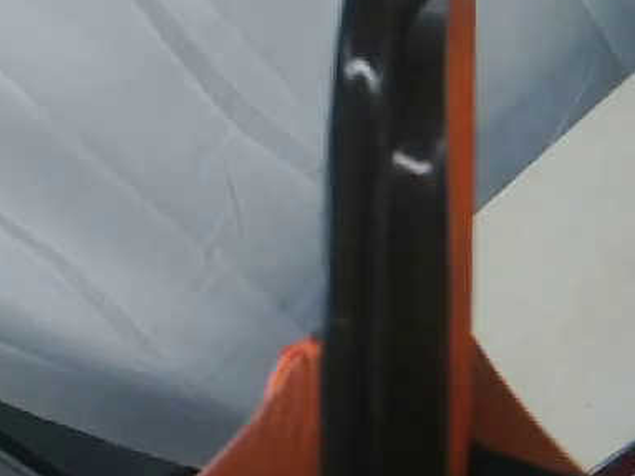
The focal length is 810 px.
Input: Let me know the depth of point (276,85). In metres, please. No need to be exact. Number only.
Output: 0.69
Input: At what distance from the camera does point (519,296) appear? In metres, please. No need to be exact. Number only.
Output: 0.58
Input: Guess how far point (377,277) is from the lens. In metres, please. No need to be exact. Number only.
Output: 0.07
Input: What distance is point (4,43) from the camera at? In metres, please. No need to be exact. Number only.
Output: 0.63
